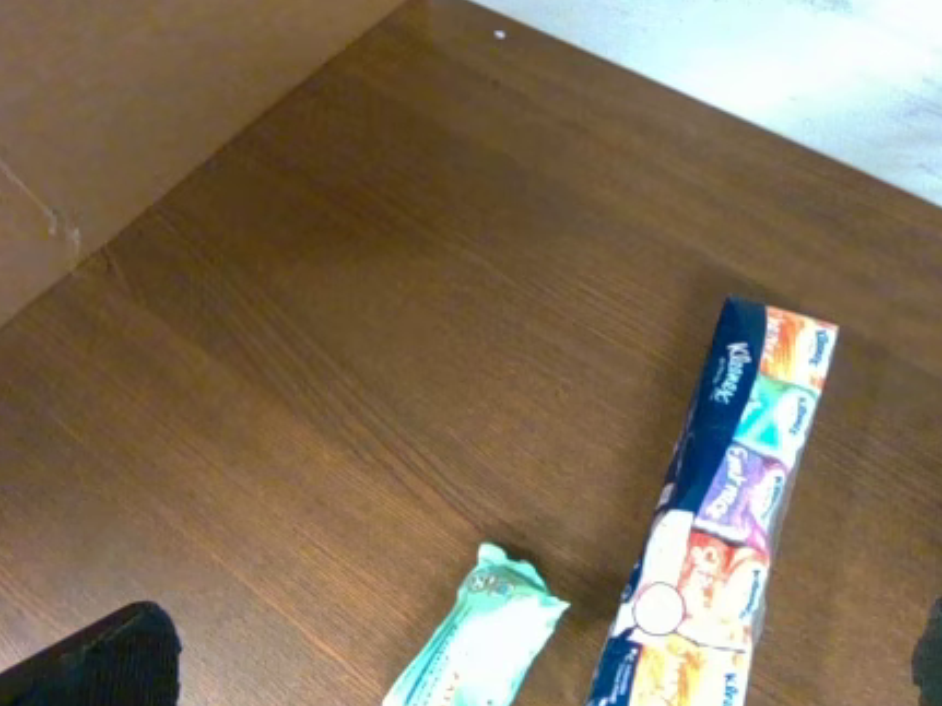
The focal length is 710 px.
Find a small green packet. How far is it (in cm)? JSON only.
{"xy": [468, 665], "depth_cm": 37.7}
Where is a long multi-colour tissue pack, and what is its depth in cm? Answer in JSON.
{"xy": [715, 540], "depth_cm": 37.9}
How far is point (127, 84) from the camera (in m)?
0.520
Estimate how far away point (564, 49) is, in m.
0.662
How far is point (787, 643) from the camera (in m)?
0.412
